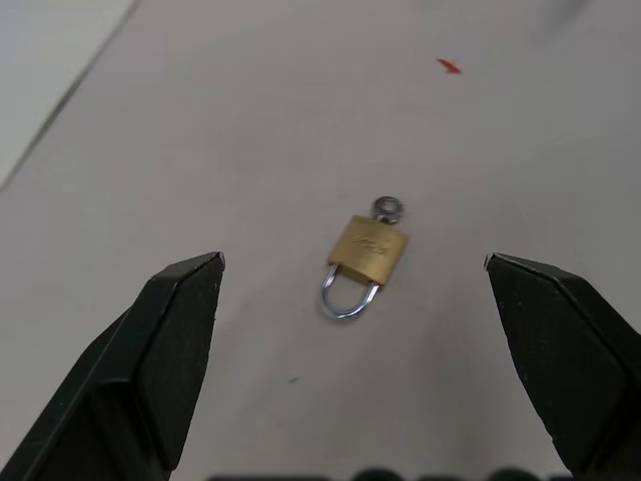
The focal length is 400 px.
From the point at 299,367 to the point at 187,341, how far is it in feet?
0.186

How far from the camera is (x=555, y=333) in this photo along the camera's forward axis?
74 millimetres

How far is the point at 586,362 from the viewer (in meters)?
0.066

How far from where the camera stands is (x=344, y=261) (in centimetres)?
14.1

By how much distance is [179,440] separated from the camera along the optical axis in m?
0.071

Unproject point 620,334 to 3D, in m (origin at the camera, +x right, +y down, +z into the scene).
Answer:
(0.049, 0.015, 0.064)

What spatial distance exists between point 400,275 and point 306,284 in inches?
1.34

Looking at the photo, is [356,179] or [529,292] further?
[356,179]

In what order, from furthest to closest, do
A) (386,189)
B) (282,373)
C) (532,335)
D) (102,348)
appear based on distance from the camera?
(386,189) > (282,373) > (532,335) > (102,348)

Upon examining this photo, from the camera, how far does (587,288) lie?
0.243 feet

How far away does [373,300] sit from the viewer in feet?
0.456

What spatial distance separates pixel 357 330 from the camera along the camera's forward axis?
0.437 ft

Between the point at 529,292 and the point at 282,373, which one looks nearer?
the point at 529,292

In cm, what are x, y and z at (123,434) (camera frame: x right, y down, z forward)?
(-3.1, 3.0, 6.0)

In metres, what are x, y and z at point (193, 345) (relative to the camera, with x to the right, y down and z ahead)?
(-0.025, 0.021, 0.079)

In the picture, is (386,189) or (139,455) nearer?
(139,455)

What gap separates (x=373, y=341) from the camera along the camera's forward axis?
130 millimetres

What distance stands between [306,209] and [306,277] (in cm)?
2.8

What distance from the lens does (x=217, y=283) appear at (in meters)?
0.099

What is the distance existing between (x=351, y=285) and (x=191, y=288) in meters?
0.072

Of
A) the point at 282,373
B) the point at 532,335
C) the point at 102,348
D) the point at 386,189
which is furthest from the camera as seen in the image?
the point at 386,189

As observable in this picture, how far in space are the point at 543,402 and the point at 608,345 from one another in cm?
2.3
